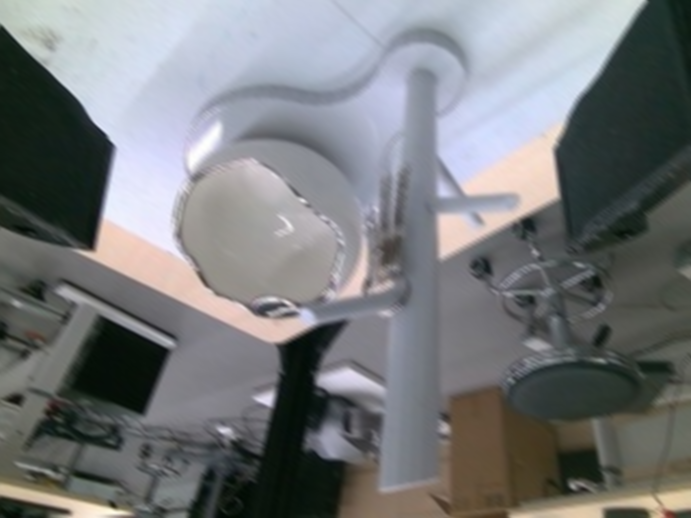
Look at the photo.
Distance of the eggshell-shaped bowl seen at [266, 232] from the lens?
39cm.
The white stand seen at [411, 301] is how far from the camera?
19cm.
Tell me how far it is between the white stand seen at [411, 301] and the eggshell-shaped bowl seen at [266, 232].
23cm.
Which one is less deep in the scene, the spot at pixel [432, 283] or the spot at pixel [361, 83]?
The spot at pixel [432, 283].
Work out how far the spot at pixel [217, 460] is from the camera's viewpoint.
335cm.
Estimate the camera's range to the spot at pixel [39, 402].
169cm.
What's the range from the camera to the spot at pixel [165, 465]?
357cm.
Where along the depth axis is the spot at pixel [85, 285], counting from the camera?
189cm.
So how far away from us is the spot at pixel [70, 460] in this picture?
373cm.
